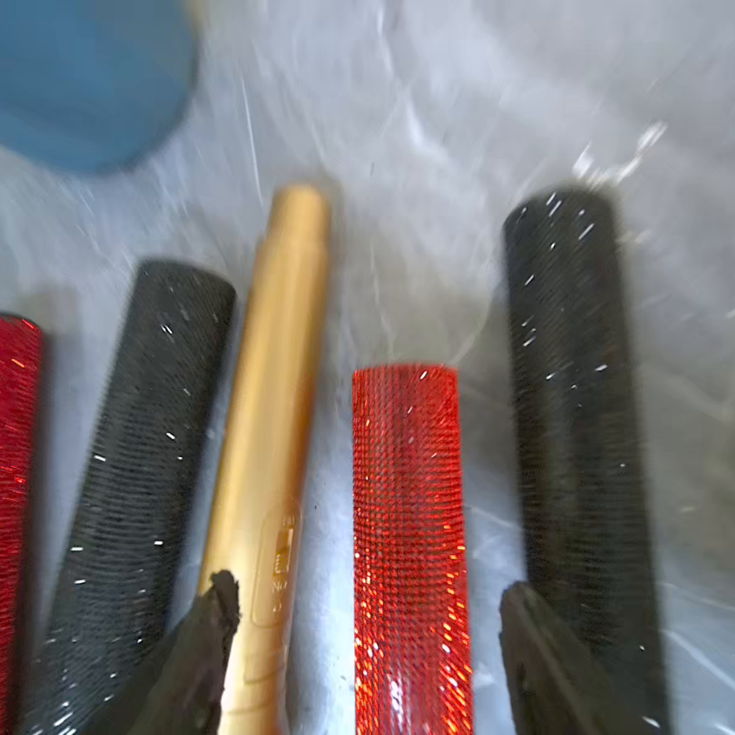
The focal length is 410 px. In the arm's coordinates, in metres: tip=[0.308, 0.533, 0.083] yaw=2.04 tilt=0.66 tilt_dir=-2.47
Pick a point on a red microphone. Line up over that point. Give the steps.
Red microphone: pixel (409, 509)
Spot straight below the gripper: (379, 563)
Offset right in the picture ≈ 0.010 m
Offset up in the picture ≈ 0.015 m
Picture right, in the arm's axes = (cos(yaw), sin(yaw)) = (cos(2.04), sin(2.04)) = (-0.452, 0.892)
Picture up, in the arm's axes = (-sin(yaw), cos(yaw)) = (-0.892, -0.452)
Move = offset right * picture right + offset up * picture up = 0.010 * (-0.452, 0.892) + 0.015 * (-0.892, -0.452) = (-0.018, 0.002) m
New position = tip + move = (0.308, 0.533) + (-0.018, 0.002) = (0.290, 0.535) m
Length of the move = sqrt((-0.018)^2 + 0.002^2) = 0.018 m
Lined up before the move (within 0.02 m)? 0.018 < 0.02, so yes
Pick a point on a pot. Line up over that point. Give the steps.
Pot: pixel (48, 84)
Spot straight below the gripper: (379, 563)
Offset right in the picture ≈ -0.119 m
Offset up in the picture ≈ 0.153 m
Picture right, in the arm's axes = (cos(yaw), sin(yaw)) = (cos(2.04), sin(2.04)) = (-0.452, 0.892)
Picture up, in the arm's axes = (-sin(yaw), cos(yaw)) = (-0.892, -0.452)
Move = offset right * picture right + offset up * picture up = -0.119 * (-0.452, 0.892) + 0.153 * (-0.892, -0.452) = (-0.083, -0.175) m
New position = tip + move = (0.308, 0.533) + (-0.083, -0.175) = (0.225, 0.358) m
Length of the move = sqrt((-0.083)^2 + (-0.175)^2) = 0.194 m
Lined up before the move (within 0.02 m)? 0.194 >= 0.02, so no
